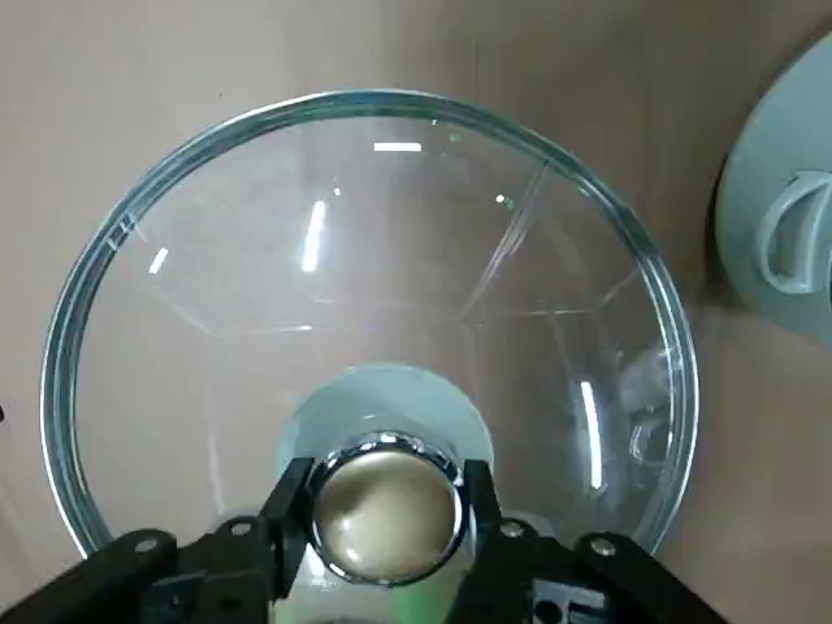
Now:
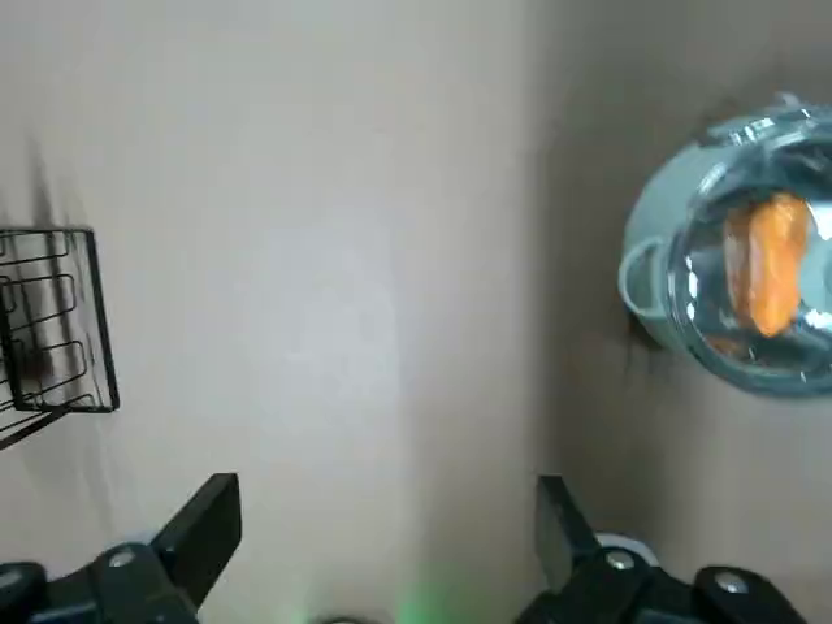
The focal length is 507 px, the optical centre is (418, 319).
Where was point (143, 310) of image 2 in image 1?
[13, 284]
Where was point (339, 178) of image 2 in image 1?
[305, 73]
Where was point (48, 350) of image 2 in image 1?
out of view
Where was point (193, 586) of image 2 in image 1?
on the gripper
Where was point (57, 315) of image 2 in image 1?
out of view
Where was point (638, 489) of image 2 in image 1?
hidden
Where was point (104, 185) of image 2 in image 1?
out of view
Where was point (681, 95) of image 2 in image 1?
out of view
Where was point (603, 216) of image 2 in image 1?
[695, 134]
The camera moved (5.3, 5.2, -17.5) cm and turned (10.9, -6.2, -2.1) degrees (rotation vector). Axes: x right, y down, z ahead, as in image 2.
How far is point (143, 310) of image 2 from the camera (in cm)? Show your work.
In image 1: (13, 284)
Lens distortion: small
Corrected for the turn = (13, 284) rotated by (-10.9, 6.2, 2.1) degrees = (95, 367)
Parallax in y = 367 - 310 = 57 px
Pixels from centre = 367 - 319 = 48 px
Depth = (focal length × move down - pixels from centre × move ahead) / parallax = (507 × 5.2 - 48 × (-17.5)) / 57 = (2636.4 - (-840)) / 57 = 3476.4 / 57 = 61.0 cm
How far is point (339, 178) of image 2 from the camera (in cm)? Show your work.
In image 1: (305, 73)
Lens distortion: small
Corrected for the turn = (305, 73) rotated by (-10.9, 6.2, 2.1) degrees = (374, 184)
Parallax in x = 374 - 339 = 35 px
Pixels from centre = 374 - 418 = -44 px
Depth = (focal length × move right - pixels from centre × move ahead) / parallax = (507 × 5.3 - (-44) × (-17.5)) / 35 = (2687.1 - 770) / 35 = 1917.1 / 35 = 54.8 cm
